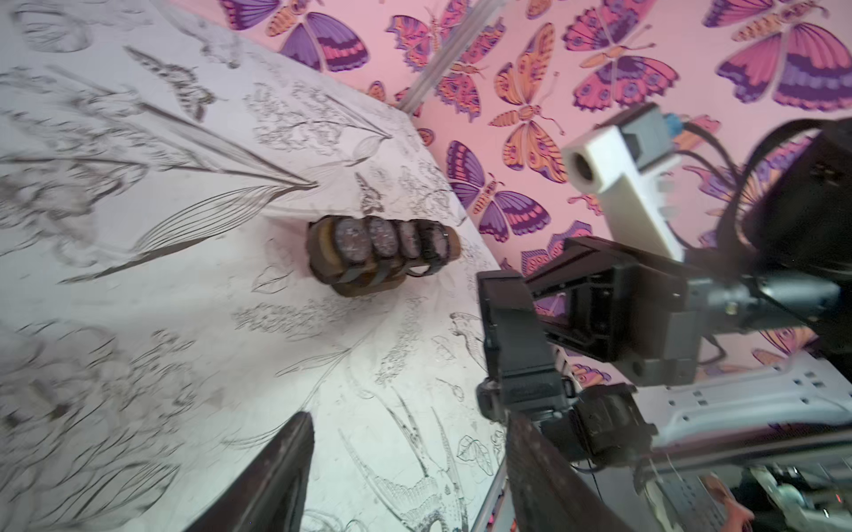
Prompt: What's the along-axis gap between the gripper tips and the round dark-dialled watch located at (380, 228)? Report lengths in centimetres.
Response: 20.6 centimetres

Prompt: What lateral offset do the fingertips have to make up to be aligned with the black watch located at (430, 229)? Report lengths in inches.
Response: right 0.8 inches

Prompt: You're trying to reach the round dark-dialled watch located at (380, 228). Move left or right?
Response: left

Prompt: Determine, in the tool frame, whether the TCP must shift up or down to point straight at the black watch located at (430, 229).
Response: down

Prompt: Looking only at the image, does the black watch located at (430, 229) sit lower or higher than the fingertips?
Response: higher

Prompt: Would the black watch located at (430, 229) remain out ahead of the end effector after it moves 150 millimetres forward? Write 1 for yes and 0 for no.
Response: 1

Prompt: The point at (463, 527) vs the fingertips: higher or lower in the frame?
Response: lower

